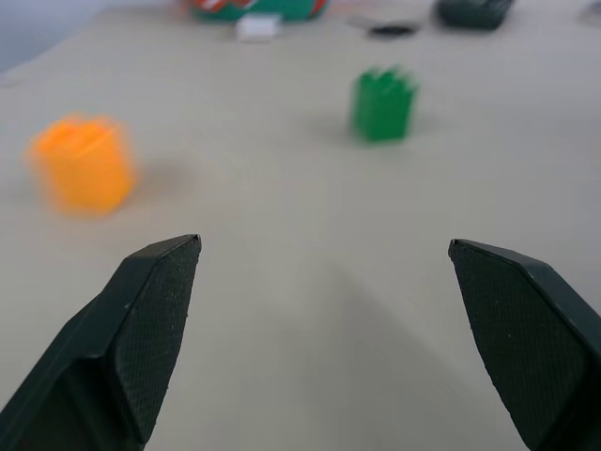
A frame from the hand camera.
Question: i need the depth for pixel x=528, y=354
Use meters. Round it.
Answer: ~0.07 metres.

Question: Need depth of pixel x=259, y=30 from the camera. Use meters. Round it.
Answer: ~0.50 metres.

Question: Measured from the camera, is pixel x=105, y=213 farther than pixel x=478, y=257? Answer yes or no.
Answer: Yes.

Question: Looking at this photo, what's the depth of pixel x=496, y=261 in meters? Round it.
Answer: ~0.08 metres.

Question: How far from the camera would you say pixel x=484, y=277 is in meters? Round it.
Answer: ~0.08 metres.

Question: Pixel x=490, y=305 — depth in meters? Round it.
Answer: ~0.08 metres.

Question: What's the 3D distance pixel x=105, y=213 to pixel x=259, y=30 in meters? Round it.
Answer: ~0.40 metres.

